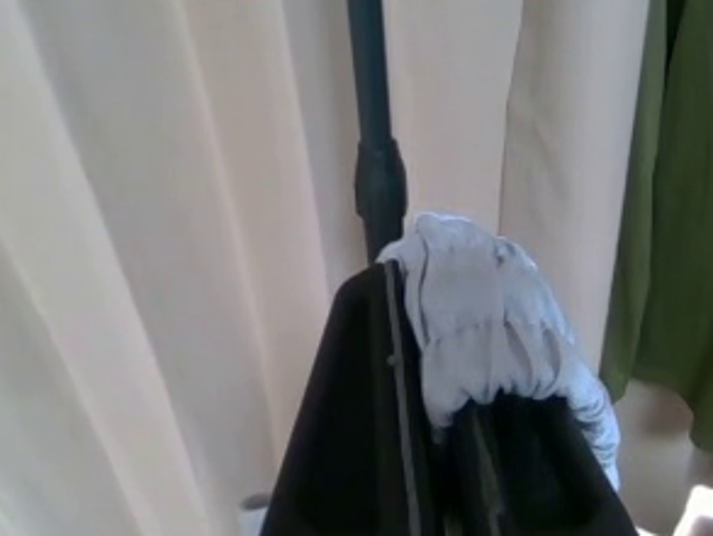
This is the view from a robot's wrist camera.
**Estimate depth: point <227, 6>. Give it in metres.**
0.64 m

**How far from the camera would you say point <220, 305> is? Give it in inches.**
32 in

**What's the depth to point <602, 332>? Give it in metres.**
0.78 m

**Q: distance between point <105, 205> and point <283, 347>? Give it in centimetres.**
28 cm

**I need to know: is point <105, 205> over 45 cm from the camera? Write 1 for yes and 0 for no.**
1

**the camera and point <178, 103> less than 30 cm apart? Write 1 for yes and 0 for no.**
0

